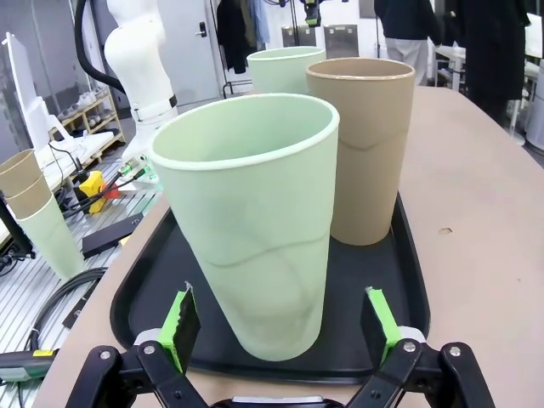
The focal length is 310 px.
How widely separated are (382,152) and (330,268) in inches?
4.29

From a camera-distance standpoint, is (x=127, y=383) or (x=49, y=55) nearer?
(x=127, y=383)

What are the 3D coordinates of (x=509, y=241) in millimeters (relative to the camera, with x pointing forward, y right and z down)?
(256, 243, 31)

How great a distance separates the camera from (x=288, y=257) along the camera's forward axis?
13.2cm

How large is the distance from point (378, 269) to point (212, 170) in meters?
0.200

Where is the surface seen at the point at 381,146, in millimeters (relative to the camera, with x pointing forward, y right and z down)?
(213, 76, -48)

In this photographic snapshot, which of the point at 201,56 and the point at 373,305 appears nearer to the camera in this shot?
the point at 373,305

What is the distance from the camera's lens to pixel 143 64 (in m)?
0.545

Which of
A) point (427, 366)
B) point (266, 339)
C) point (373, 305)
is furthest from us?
point (266, 339)

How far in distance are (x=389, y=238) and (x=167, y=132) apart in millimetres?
226

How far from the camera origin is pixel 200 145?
0.165 metres

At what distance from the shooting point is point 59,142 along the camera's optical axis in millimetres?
949

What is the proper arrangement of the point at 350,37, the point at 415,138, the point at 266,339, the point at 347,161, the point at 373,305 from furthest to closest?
the point at 350,37 > the point at 415,138 > the point at 347,161 > the point at 266,339 > the point at 373,305

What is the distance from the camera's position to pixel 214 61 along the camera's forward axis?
3.571m

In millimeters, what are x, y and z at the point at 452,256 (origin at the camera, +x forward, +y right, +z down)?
(258, 167, 42)

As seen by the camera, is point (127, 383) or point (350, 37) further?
point (350, 37)

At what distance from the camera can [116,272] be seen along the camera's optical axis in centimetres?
29.3

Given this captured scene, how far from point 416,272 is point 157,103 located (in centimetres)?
63.1

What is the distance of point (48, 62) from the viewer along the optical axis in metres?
2.198

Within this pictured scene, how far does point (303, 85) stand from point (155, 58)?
1.444 feet

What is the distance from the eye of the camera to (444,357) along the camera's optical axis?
8.3 centimetres

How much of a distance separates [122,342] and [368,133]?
0.803ft

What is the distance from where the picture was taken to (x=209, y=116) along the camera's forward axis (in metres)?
0.164
